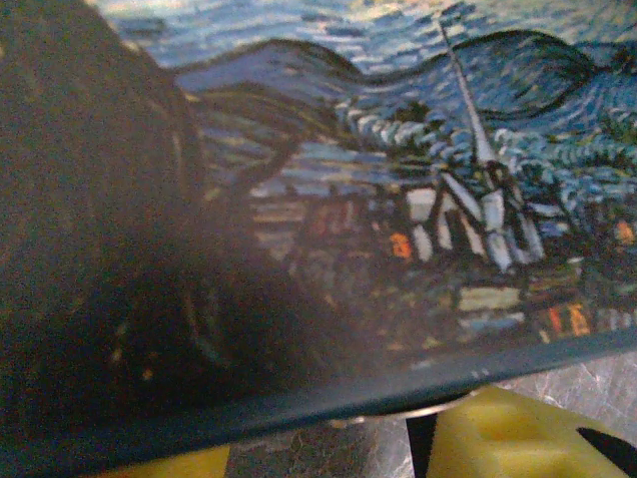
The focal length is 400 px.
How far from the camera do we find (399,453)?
109 mm

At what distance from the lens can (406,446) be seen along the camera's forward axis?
0.362 ft

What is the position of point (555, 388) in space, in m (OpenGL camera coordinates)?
(0.081, -0.051, -0.134)

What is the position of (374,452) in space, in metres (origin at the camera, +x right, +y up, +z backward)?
(0.015, -0.058, -0.107)

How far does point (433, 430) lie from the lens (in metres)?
0.072

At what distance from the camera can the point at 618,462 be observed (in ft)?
0.178

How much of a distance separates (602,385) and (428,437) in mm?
106

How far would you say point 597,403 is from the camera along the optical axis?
138 mm

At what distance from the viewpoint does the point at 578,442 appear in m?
0.059

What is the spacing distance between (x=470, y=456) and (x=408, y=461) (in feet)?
0.199

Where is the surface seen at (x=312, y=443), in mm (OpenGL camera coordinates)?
(-1, -53, -102)

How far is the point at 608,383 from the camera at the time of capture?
143 millimetres

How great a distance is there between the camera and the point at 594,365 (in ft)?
0.470

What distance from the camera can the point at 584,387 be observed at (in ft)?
0.455
